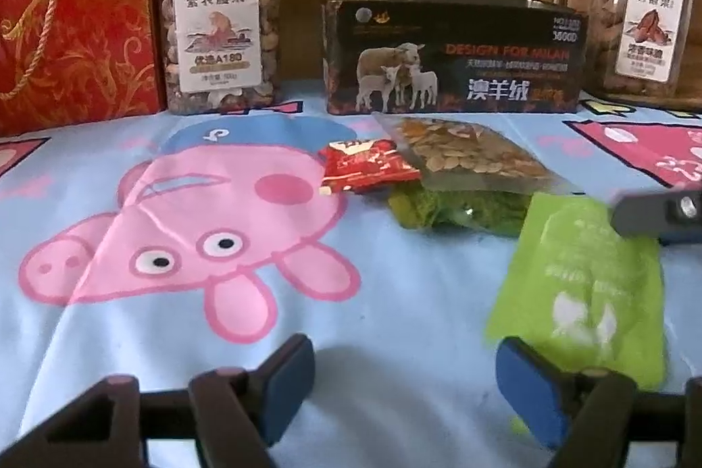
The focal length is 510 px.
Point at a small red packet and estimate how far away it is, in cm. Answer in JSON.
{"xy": [366, 165], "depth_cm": 23.6}
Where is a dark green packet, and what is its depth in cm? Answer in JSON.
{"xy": [454, 211], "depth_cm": 21.9}
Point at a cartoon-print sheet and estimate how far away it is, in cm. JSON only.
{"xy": [61, 374], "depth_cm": 13.9}
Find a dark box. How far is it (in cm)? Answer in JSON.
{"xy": [454, 53], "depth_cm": 34.3}
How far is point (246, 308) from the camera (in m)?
0.18
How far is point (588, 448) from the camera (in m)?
0.07
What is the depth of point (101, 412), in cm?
7.6
